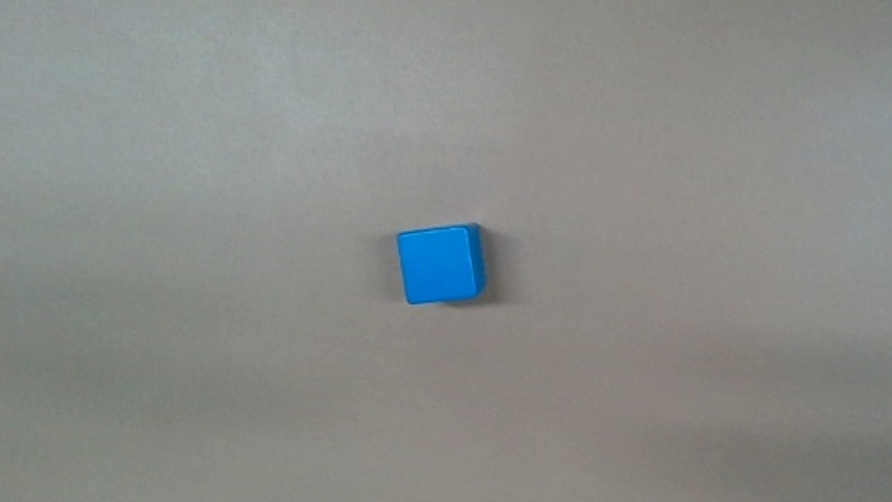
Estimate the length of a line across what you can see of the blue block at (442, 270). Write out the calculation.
Real span ≈ 4.9 cm
Edges: (437, 229), (447, 301)
Span in the image = √((447 − 437)² + (301 − 229)²) = 73 px
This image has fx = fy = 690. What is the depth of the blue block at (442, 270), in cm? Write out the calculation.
Distance from the camera = focal length × real span / span in the image = 690 × 4.9 / 73 = 46.3 cm
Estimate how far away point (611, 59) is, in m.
0.487
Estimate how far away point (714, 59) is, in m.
0.484
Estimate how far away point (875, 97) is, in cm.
48.3
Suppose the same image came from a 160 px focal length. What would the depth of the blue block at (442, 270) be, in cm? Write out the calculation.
Distance from the camera = focal length × real span / span in the image = 160 × 4.9 / 73 = 10.7 cm
